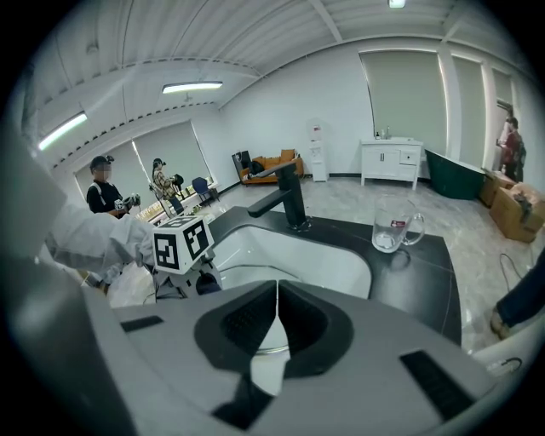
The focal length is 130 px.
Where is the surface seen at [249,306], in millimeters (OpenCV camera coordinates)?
(-21, 64, 79)

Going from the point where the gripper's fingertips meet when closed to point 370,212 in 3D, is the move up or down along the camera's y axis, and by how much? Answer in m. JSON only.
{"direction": "up", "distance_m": 0.113}

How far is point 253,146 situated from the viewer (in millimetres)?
3423

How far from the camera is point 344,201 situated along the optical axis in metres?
1.819

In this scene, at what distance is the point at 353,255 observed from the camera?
250mm

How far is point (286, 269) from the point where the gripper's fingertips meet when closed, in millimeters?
323

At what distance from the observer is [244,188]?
12.045 ft

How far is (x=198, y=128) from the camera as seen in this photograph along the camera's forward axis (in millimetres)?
2956

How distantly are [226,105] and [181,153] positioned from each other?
197.5 centimetres

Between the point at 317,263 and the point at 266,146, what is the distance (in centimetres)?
358.0

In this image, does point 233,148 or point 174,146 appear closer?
point 174,146

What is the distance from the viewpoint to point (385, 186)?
1.855m

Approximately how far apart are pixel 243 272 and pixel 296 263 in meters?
0.194

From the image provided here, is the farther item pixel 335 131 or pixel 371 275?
pixel 335 131

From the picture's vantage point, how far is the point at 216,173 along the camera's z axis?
3.690 metres

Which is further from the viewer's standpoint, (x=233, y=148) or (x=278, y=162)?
(x=233, y=148)

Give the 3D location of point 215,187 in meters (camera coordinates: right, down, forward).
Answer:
(-1.839, -0.852, 3.452)

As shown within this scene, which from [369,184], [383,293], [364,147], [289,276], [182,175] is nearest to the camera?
[383,293]

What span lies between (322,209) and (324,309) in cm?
182.4

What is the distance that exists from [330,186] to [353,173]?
67.6 cm

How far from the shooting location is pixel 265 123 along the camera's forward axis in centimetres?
282.5

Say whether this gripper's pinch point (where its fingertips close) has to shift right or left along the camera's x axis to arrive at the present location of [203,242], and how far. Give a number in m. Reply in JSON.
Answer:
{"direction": "left", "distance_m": 0.122}

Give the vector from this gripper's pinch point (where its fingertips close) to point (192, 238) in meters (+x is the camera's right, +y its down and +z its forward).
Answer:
(-0.126, -0.019, 0.068)

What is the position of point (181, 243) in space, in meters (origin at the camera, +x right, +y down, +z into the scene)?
(-0.135, 0.037, 0.153)

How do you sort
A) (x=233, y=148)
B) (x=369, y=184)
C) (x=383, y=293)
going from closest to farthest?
1. (x=383, y=293)
2. (x=369, y=184)
3. (x=233, y=148)

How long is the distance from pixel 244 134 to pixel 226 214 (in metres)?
3.717

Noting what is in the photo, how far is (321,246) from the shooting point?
1.004 feet
